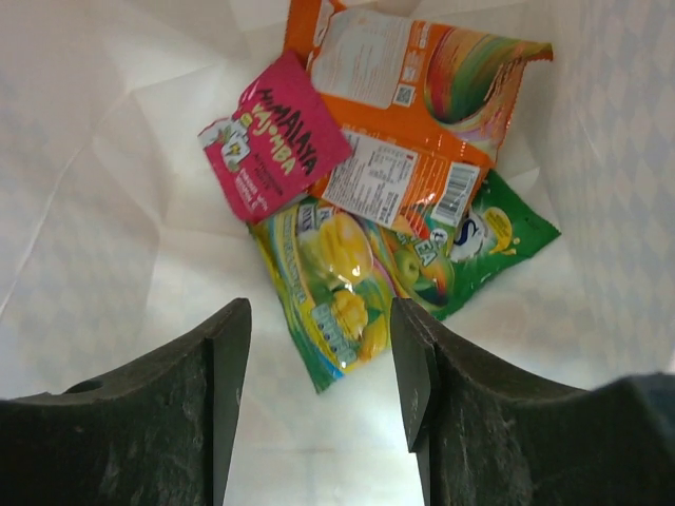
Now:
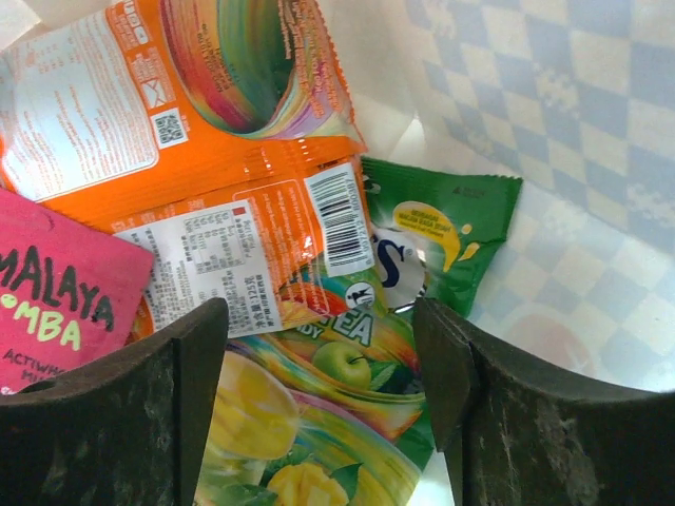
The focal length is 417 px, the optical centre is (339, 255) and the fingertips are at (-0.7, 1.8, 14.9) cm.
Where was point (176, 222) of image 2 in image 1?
[375, 142]
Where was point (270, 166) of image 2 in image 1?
[440, 145]
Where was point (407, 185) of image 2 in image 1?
[504, 199]
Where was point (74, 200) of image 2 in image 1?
[333, 101]
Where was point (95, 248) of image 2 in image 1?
[328, 130]
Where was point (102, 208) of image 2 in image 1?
[344, 113]
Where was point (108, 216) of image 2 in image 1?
[344, 118]
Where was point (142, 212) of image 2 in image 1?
[362, 127]
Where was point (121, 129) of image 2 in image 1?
[381, 80]
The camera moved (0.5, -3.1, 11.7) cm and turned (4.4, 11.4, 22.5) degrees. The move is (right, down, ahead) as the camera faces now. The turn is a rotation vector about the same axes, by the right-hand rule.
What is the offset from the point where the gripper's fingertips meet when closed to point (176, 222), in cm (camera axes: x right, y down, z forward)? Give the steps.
In image 1: (375, 142)
Lens distortion: small
Corrected for the turn = (375, 142) rotated by (-4.4, -11.4, -22.5) degrees = (254, 185)
Parallax in x = 254 - 176 = 78 px
Pixels from centre = 254 - 339 = -85 px
Depth = (focal length * move right - pixels from centre * move ahead) / parallax = (417 * 0.5 - (-85) * 11.7) / 78 = (208.5 - (-994.5)) / 78 = 1203 / 78 = 15.4 cm
Right of the camera = (x - centre x) * depth / focal length = (176 - 339) * 15.4 / 417 = -6.0 cm
Down from the camera = (y - centre y) * depth / focal length = (222 - 255) * 15.4 / 417 = -1.2 cm
From the fingertips = (right, down, depth) - fingertips = (-6.0, -1.2, 15.4) - (-0.7, 1.8, 14.9) = (-5.3, -3.0, 0.5) cm
Is that point where the fingertips would close? no
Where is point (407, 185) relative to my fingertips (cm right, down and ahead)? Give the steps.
In image 1: (504, 199)
Lens distortion: too large to triangulate
Depth by eye ~ 19.8 cm
Right of the camera = (x - centre x) * depth / focal length = (407 - 339) * 19.8 / 417 = 3.2 cm
Down from the camera = (y - centre y) * depth / focal length = (185 - 255) * 19.8 / 417 = -3.3 cm
From the fingertips = (right, down, depth) - fingertips = (3.2, -3.3, 19.8) - (-0.7, 1.8, 14.9) = (3.9, -5.1, 4.9) cm
Is that point where the fingertips would close? no
